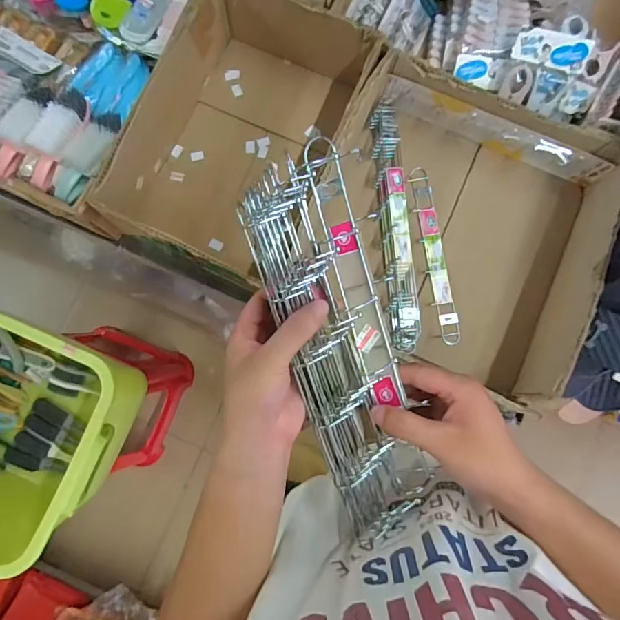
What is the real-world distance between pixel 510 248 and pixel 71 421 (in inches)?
39.00

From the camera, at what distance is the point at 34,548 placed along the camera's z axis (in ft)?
2.309

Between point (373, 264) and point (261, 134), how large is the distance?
32.2 centimetres

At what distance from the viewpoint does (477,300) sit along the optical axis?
2.523ft

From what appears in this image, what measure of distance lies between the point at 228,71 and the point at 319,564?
80.5 cm

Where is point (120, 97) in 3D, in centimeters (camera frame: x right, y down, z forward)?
(-33.4, -37.6, 76.2)

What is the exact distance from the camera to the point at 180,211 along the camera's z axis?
0.802 meters

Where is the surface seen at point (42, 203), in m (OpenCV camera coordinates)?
(-0.398, -0.159, 0.646)

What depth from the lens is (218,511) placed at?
0.352 meters

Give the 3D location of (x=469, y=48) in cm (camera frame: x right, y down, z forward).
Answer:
(28.0, -45.9, 75.9)

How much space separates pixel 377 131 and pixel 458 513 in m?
0.655

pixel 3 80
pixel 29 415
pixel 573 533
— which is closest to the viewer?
pixel 573 533

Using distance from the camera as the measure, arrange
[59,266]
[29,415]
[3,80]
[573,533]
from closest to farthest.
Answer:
[573,533] → [3,80] → [29,415] → [59,266]

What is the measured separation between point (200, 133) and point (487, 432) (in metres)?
0.709

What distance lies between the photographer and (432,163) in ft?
2.624

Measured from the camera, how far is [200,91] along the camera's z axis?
805 mm

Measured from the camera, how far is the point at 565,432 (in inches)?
55.72

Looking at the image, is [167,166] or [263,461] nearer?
[263,461]

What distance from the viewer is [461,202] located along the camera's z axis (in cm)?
79.3

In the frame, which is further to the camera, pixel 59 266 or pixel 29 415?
pixel 59 266

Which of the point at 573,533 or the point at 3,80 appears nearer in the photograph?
the point at 573,533

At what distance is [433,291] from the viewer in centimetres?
77.2

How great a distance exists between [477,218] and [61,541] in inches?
59.47
